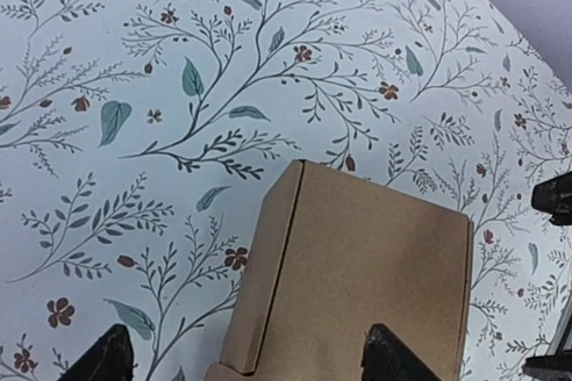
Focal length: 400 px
On which side, left or right, of the fingers is the box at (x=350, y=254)? Use a full sentence. To grasp the box, the jaws have to slide right.
How much does the wrist need to advance for the fingertips to be even with the box? Use a full sentence. Along the gripper's pointing direction, the box lies ahead of the fingertips by 7.2 centimeters.
